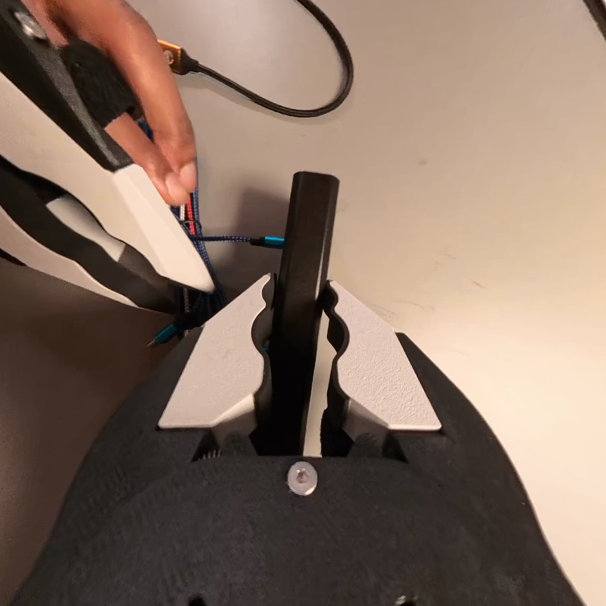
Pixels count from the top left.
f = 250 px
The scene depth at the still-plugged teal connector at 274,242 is 154 millimeters.
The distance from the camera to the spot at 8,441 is 176 millimeters.
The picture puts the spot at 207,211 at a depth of 184 millimeters.
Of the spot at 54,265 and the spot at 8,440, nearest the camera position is the spot at 54,265.
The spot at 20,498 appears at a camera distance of 172 millimeters.
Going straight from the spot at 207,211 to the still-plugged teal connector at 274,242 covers 66 millimeters.
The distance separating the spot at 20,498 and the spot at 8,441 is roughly 39 millimeters.
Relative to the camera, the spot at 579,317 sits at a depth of 167 millimeters.
